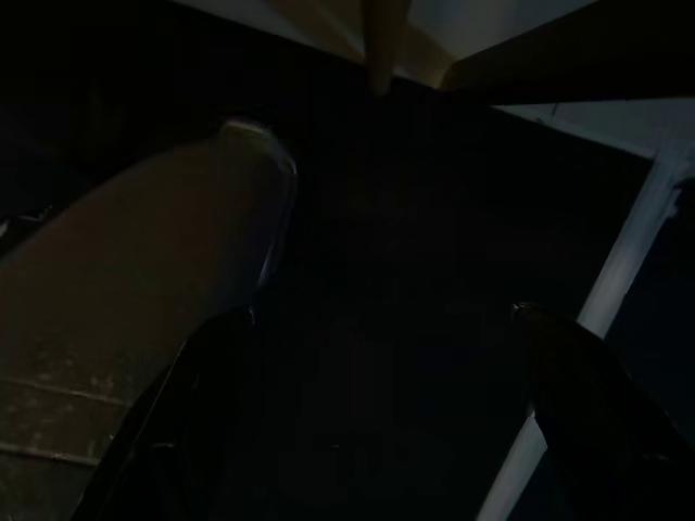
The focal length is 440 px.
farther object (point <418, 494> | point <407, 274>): Point <418, 494>.
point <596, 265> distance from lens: 69 cm.
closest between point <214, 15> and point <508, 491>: Point <214, 15>.
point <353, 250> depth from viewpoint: 66 cm.
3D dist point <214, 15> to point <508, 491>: 92 cm.
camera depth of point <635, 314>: 72 cm.
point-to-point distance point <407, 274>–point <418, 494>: 45 cm.
